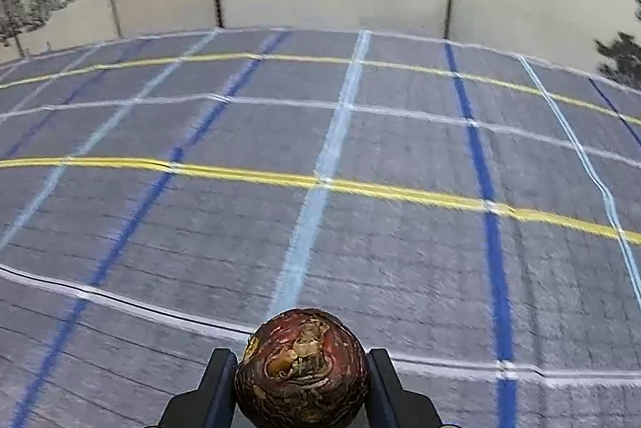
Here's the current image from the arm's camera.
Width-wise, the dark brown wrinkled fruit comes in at four centimetres.
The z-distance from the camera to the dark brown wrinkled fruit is ten centimetres.
